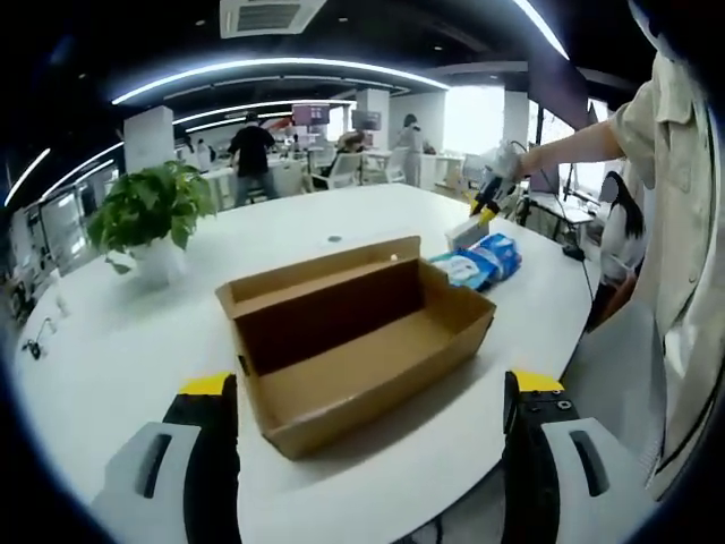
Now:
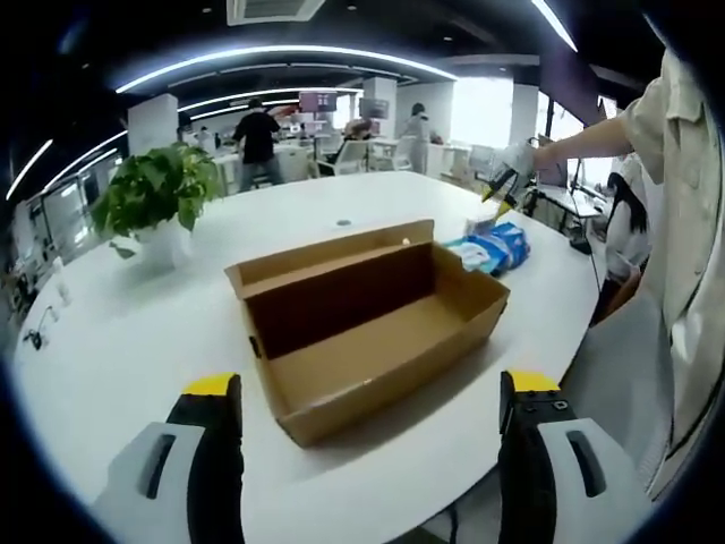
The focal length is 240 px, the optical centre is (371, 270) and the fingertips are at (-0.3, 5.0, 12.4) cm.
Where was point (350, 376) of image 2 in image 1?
[338, 391]
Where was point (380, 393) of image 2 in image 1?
[365, 408]
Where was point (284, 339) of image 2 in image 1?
[274, 356]
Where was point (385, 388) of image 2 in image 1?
[371, 403]
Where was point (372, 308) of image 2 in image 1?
[362, 324]
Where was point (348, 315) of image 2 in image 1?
[338, 331]
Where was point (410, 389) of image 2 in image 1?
[397, 404]
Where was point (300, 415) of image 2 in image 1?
[288, 429]
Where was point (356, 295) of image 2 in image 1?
[344, 313]
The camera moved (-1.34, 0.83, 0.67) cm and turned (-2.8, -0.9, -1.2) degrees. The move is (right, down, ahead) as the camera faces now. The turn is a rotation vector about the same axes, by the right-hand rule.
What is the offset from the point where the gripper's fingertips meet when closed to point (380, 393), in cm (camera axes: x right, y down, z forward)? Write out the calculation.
Match in image 1: (365, 408)
Lens distortion: too large to triangulate
Estimated depth ≈ 19.6 cm
Right of the camera ≈ 0.8 cm
Down from the camera ≈ 11.1 cm
From the fingertips = (right, down, depth) - fingertips = (0.8, 11.1, 19.6) - (-0.3, 5.0, 12.4) = (1.1, 6.1, 7.2) cm
Between the fingers? no
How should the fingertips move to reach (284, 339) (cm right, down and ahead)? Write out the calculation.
Match in image 1: (274, 356)
Lens distortion: small
With the camera's turn undone = (274, 356) rotated by (2.8, 0.9, 1.2) degrees = (278, 341)
Shift in x = 278 - 284 = -6 px, too small to triangulate
Estimated depth ≈ 29.1 cm
Right of the camera ≈ -11.4 cm
Down from the camera ≈ 9.0 cm
From the fingertips = (right, down, depth) - fingertips = (-11.4, 9.0, 29.1) - (-0.3, 5.0, 12.4) = (-11.1, 4.0, 16.7) cm
Between the fingers? no
